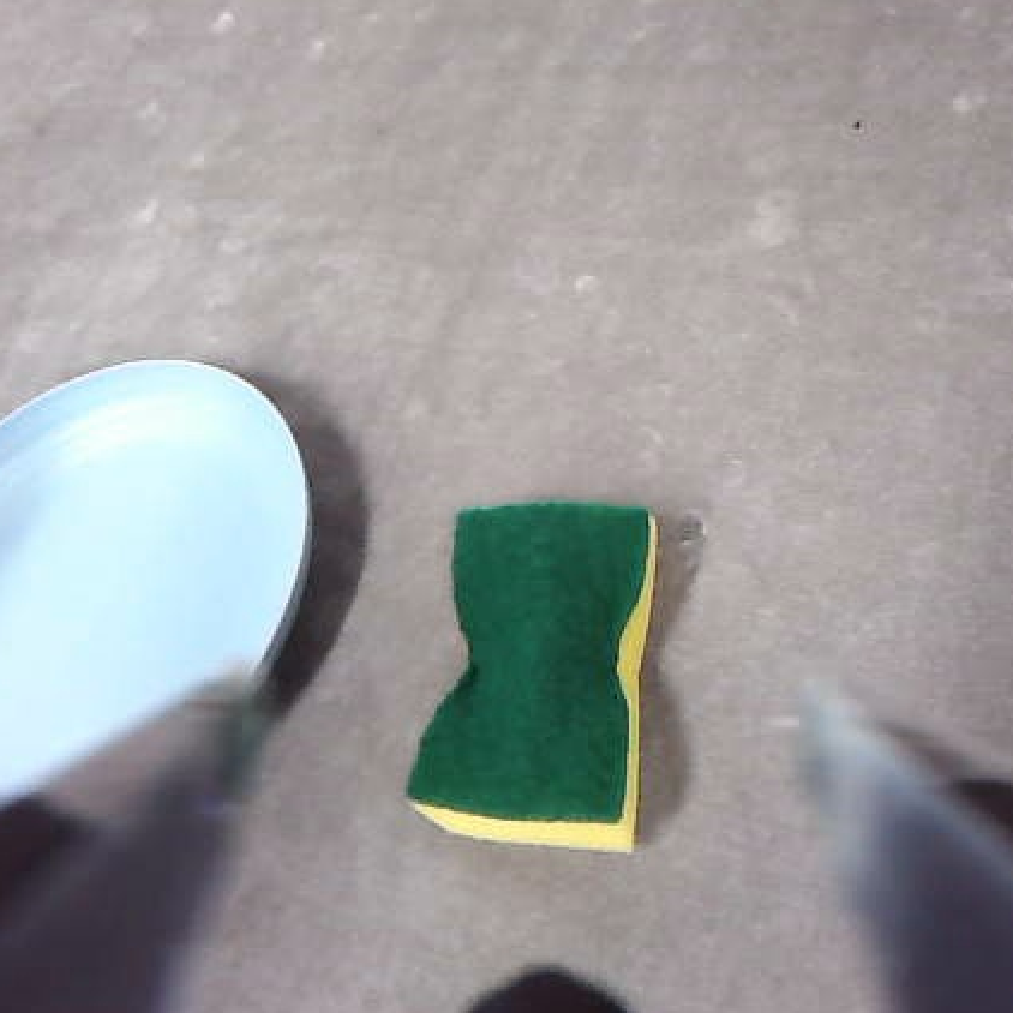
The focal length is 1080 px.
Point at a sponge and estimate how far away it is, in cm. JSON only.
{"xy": [529, 745], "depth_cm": 31.6}
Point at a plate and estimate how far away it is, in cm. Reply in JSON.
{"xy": [104, 560], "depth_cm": 44.5}
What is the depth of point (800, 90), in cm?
45.1
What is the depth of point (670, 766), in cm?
33.3
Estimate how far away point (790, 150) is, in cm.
43.8
